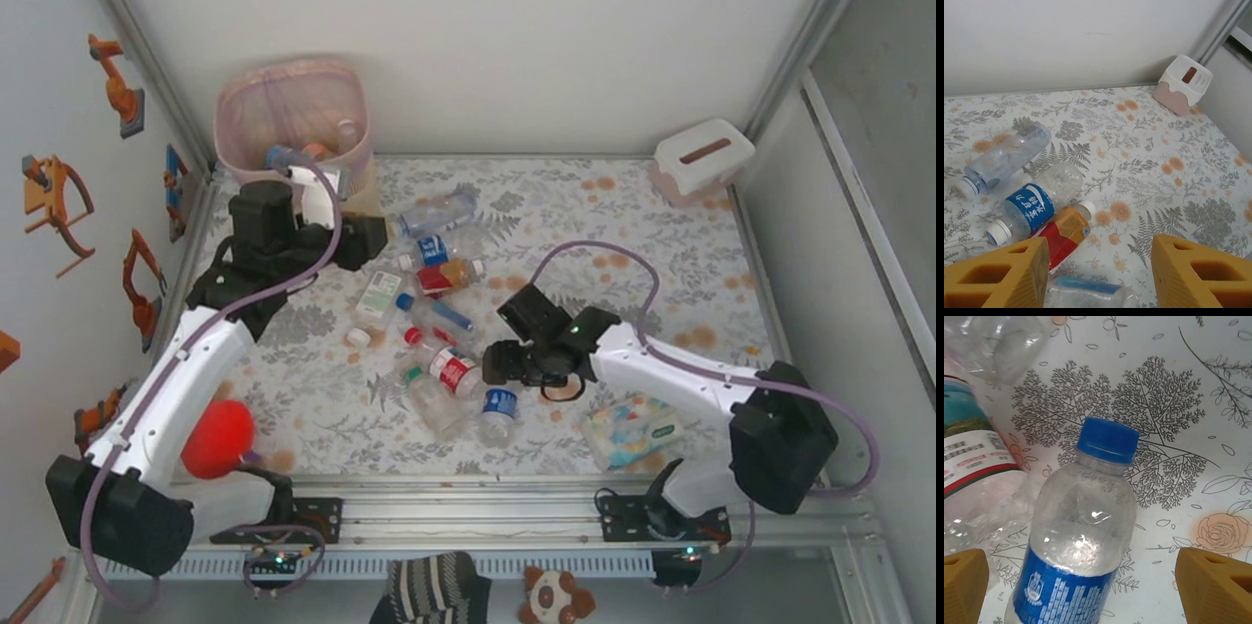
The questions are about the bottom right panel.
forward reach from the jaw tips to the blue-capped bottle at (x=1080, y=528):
2.7 cm.
